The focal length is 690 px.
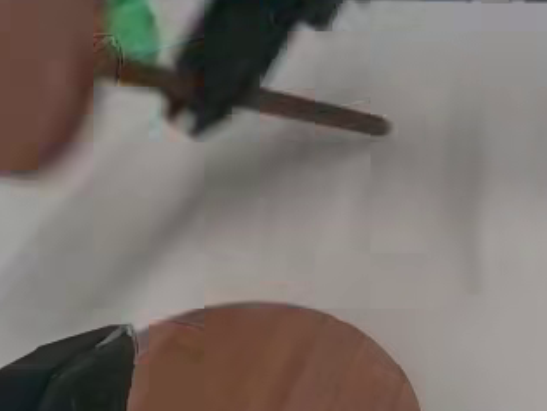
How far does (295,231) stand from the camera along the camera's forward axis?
14.06 inches

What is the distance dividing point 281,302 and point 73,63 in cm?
12.5

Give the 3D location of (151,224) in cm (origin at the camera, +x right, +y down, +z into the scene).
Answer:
(-6.6, 1.1, 38.1)

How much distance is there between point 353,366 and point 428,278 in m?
0.07

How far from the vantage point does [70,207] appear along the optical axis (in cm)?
40.8

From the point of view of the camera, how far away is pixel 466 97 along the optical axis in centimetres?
46.0

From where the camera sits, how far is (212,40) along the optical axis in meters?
0.30

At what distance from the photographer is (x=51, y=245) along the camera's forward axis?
378 millimetres

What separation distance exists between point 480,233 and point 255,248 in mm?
113

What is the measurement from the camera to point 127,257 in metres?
0.36

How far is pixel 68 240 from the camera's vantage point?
379 mm

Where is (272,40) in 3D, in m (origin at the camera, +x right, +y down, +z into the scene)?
(0.000, -0.071, 0.307)

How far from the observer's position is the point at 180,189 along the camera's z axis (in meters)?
0.41

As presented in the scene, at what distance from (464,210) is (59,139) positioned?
0.20m

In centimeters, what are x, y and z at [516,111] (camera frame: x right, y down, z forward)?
(15.5, -5.9, 43.6)

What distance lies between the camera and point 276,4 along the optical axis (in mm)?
300

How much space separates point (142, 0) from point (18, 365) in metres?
0.51

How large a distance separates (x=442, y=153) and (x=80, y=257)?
0.21m
